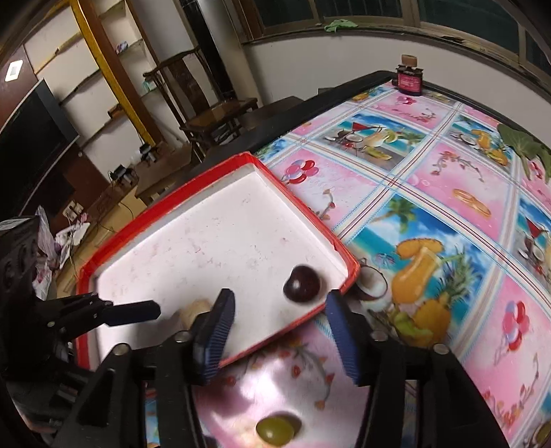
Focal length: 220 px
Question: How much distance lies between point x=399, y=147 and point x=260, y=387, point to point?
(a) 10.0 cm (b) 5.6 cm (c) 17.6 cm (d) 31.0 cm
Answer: (d) 31.0 cm

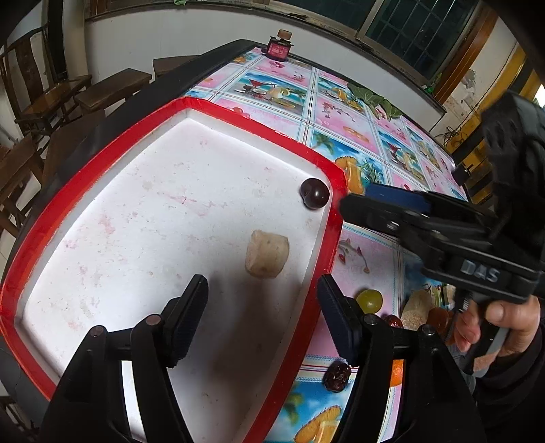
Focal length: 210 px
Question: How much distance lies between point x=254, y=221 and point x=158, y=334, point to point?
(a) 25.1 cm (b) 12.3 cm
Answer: (b) 12.3 cm

